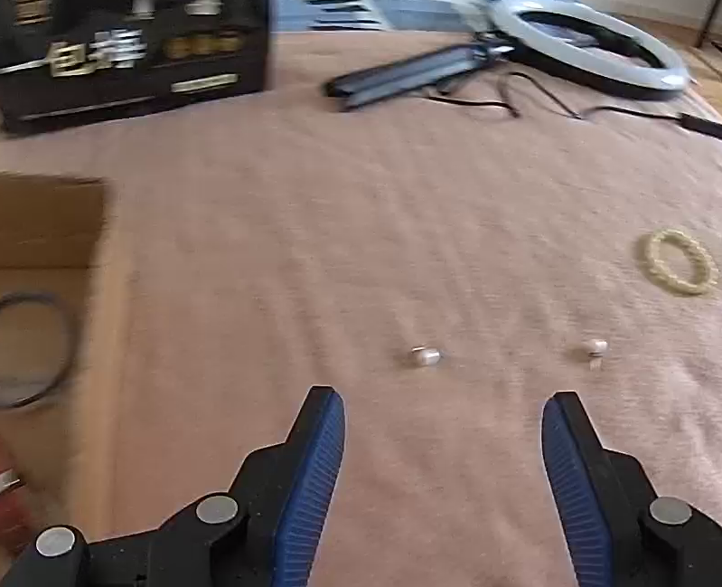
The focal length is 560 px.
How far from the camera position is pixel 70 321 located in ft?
0.878

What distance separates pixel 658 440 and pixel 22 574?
282mm

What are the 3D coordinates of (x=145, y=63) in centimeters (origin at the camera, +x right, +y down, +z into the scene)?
(-16.8, -16.9, 37.7)

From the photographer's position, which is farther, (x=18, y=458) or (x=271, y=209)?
(x=271, y=209)

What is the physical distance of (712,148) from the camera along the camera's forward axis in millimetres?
469

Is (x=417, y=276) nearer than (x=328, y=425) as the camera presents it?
No

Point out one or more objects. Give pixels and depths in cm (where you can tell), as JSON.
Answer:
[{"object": "black bag", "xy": [130, 27], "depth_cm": 35.8}, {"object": "dark ring", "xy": [19, 353]}]

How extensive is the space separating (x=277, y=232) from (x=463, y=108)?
21.9cm

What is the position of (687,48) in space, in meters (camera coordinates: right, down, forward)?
(1.155, -0.884, 1.616)

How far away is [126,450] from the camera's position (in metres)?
0.232

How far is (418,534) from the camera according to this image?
0.723 feet

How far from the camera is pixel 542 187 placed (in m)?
0.388

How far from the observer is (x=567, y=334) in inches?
11.77

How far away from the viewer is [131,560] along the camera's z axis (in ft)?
0.236

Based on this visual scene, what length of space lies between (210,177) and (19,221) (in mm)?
136

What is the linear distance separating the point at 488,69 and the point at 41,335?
457 millimetres

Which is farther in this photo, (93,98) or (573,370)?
(93,98)

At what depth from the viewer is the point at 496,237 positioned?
0.346 m
